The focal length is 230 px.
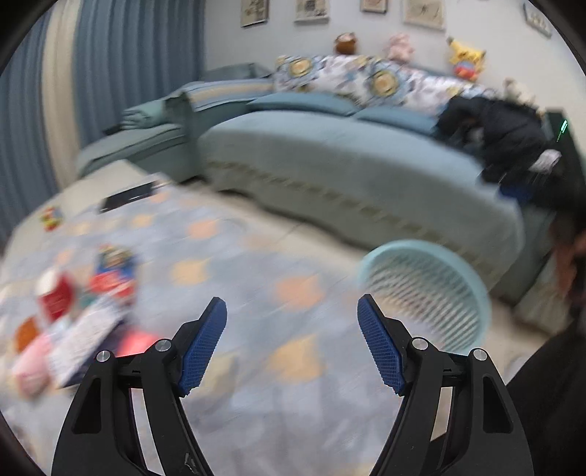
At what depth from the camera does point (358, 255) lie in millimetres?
885

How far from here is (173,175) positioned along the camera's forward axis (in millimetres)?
1227

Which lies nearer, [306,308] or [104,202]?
[306,308]

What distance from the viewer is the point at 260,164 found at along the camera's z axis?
0.96 metres

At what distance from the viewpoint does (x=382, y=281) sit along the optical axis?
461mm

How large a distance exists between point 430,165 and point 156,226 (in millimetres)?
762

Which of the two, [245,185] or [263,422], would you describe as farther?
[245,185]

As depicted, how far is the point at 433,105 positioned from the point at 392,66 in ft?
1.10

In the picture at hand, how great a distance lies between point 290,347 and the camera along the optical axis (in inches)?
7.94

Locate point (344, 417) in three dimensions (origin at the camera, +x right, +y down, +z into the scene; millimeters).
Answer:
(44, 149, 146)

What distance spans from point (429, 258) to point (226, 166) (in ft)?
3.40

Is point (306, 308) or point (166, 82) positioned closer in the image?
point (306, 308)

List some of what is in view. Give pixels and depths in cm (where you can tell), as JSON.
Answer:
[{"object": "basket", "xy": [425, 293], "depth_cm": 45.6}, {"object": "red can", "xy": [55, 297]}, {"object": "patterned tablecloth", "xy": [234, 264], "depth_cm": 28.7}]

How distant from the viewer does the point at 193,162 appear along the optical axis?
129.9 cm

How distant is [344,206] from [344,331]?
0.68 meters

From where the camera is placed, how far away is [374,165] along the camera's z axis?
2.213ft

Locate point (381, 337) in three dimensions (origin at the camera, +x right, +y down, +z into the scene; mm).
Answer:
(37, 39, 83)

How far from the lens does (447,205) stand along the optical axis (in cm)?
59.1
